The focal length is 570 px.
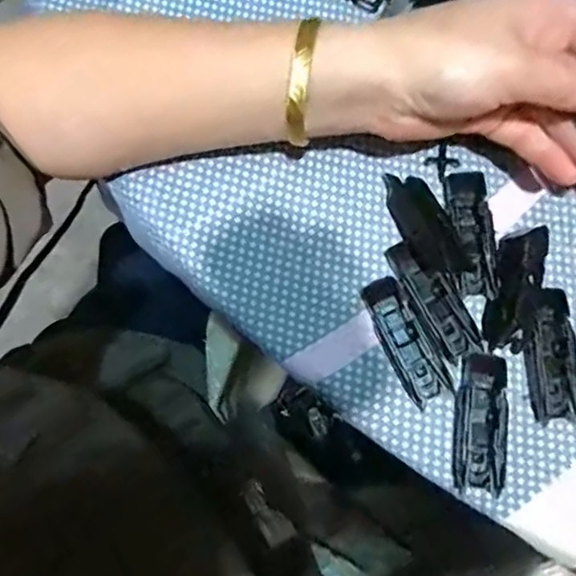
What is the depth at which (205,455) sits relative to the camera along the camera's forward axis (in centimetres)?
43.4

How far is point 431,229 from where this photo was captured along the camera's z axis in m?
0.307

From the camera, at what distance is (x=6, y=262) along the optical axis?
0.943ft

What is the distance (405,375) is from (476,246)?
0.077 meters

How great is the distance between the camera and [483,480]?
283 mm

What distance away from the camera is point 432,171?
1.033 feet

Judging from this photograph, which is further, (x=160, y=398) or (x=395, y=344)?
(x=160, y=398)

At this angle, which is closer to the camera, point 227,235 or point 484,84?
point 484,84

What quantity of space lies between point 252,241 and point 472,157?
130mm

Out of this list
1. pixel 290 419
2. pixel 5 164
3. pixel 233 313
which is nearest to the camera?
pixel 5 164

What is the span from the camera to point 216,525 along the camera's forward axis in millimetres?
367

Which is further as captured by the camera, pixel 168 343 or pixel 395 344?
pixel 168 343

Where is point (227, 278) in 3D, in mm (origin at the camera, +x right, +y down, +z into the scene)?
(-32, -5, 308)

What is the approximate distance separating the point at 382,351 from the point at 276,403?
0.614 metres

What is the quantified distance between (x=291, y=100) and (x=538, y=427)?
0.665ft

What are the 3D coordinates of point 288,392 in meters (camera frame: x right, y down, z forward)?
(0.001, 0.163, 0.892)

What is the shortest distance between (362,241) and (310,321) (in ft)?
0.171

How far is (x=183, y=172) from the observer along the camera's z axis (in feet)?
1.037

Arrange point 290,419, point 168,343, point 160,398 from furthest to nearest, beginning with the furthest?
point 290,419 > point 168,343 > point 160,398

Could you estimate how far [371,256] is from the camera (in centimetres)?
30.9

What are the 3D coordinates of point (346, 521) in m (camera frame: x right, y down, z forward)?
(0.059, 0.234, 0.577)

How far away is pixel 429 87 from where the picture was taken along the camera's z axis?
22.8 centimetres

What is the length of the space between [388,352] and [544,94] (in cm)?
14.1
